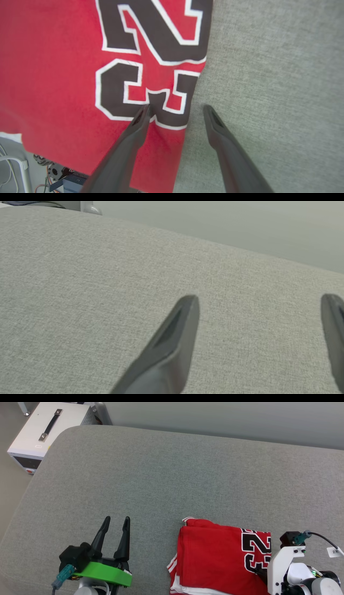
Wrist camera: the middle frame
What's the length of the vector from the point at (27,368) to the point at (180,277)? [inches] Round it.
The distance is about 7 inches.
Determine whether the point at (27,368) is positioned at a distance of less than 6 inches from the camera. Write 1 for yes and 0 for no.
0
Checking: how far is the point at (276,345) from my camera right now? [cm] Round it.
Approximately 28 centimeters.
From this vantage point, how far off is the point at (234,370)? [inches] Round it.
The camera is 10 inches from the point at (234,370).
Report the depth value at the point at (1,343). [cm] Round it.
27 centimeters from the camera.
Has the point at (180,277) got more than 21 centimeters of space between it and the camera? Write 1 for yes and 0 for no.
1
